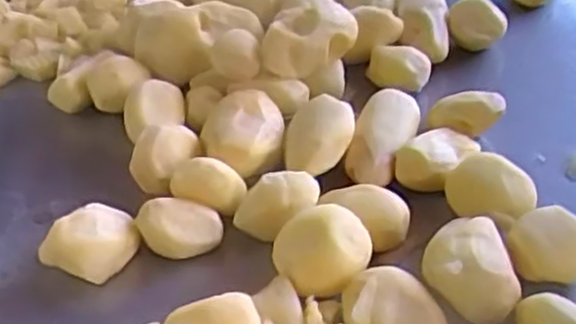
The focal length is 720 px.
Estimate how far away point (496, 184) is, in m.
0.536
